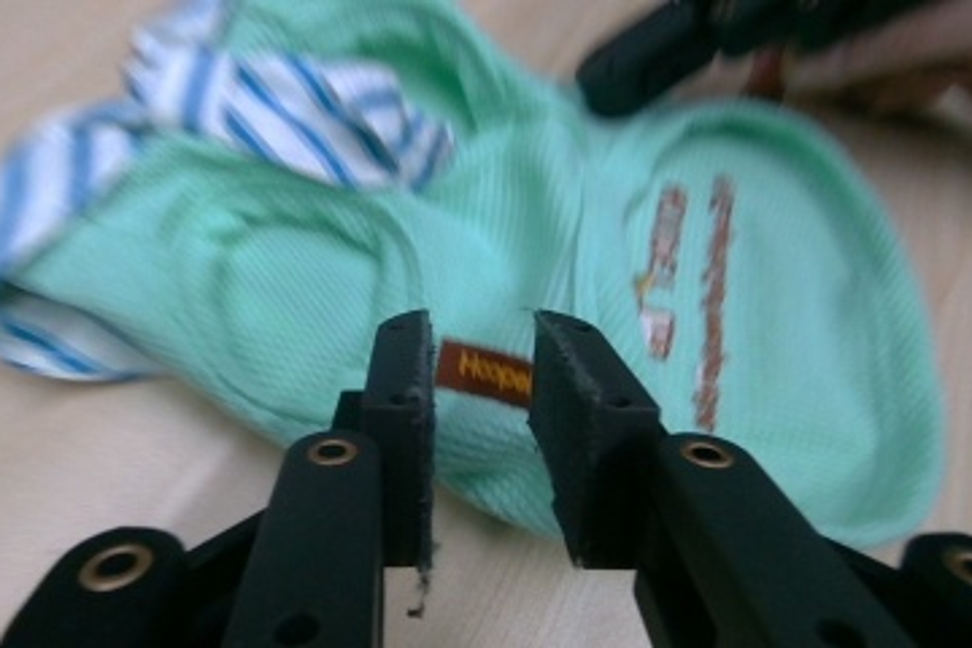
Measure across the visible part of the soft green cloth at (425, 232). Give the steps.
Physical size ≈ 23.8 cm
Edge pixels: (123, 179), (925, 322)
Size in the image = √((925 − 123)² + (322 − 179)²) = 815 px
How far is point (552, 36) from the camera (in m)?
0.249
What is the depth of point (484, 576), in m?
0.132
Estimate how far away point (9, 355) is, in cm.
12.3
